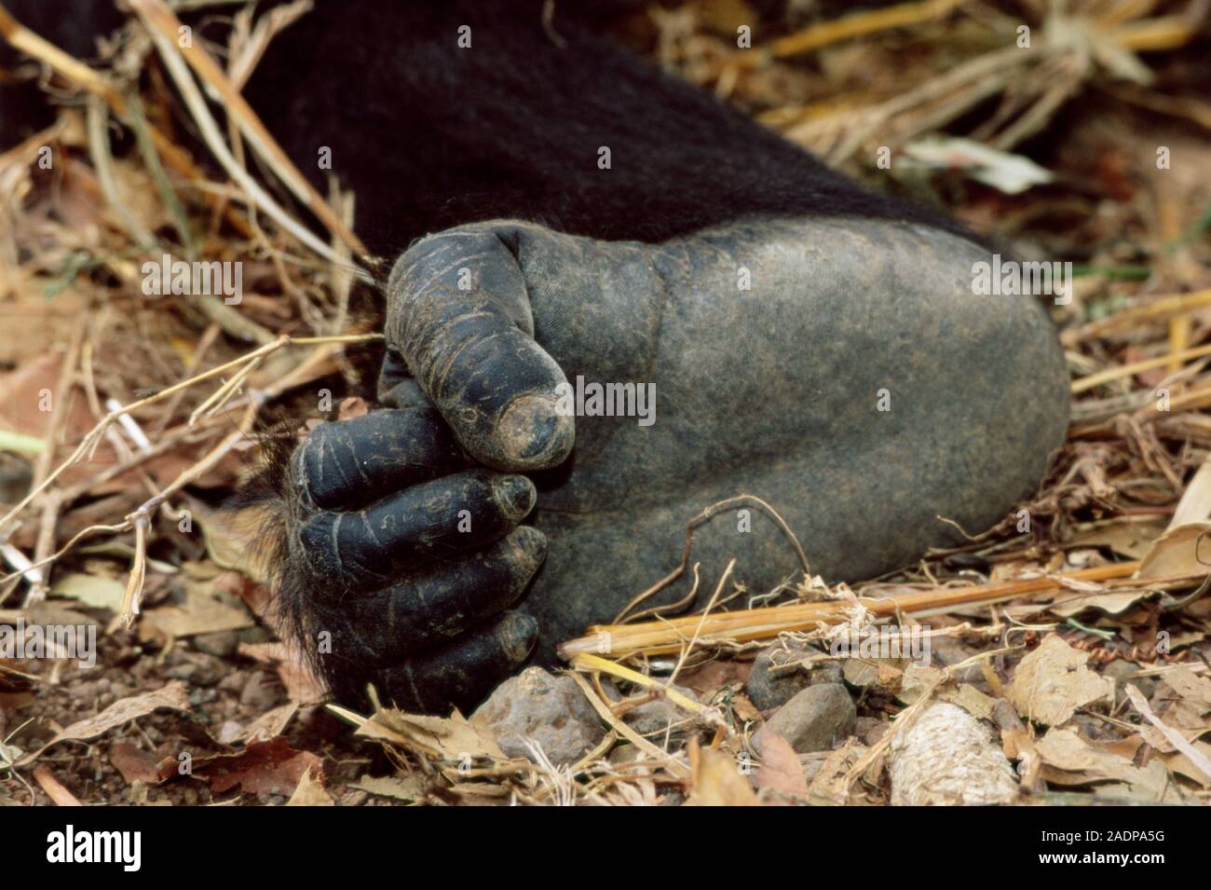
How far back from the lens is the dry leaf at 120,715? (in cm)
63 centimeters

